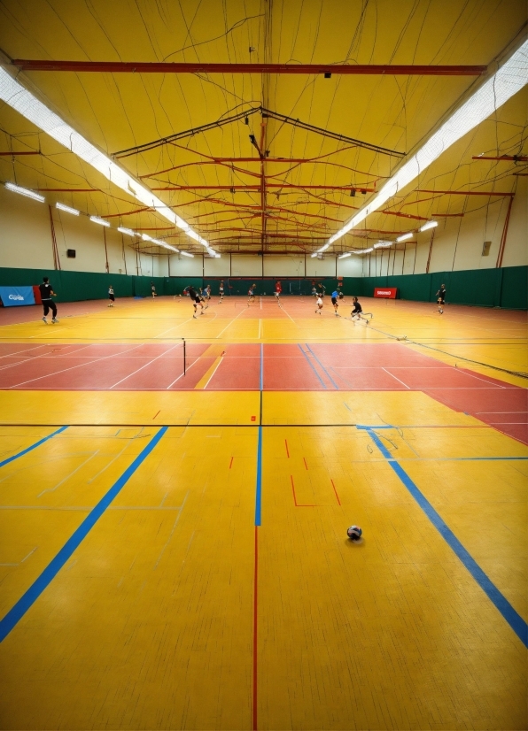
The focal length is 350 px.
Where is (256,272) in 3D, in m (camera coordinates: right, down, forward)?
(-0.99, -12.34, 46.44)

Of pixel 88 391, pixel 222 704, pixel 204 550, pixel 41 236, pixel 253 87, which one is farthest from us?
pixel 41 236

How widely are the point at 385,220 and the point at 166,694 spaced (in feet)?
98.7

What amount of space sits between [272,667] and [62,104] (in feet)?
50.4

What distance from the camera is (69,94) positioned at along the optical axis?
1089 centimetres

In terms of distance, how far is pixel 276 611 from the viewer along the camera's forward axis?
7.14ft

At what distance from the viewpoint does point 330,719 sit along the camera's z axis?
1665 millimetres

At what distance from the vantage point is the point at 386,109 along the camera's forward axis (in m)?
11.5

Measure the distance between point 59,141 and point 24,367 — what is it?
914 cm

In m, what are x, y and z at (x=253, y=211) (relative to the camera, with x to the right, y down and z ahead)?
(-0.58, -8.84, 20.11)

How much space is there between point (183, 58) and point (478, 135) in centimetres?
1037

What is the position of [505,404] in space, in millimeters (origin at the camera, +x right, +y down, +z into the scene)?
(4008, 654, 5840)

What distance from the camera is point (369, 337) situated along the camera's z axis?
1255cm

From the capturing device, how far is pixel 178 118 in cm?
1216

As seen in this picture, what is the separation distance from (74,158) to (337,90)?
11.6 m

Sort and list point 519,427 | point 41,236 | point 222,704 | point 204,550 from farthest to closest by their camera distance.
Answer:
point 41,236 → point 519,427 → point 204,550 → point 222,704

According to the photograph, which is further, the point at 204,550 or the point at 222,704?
the point at 204,550

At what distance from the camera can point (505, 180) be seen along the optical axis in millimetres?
18438

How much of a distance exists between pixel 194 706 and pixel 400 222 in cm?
3141

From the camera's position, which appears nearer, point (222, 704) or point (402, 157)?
point (222, 704)

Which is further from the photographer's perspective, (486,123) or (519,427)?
(486,123)

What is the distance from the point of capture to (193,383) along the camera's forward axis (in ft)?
22.7

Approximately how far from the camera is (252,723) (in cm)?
163
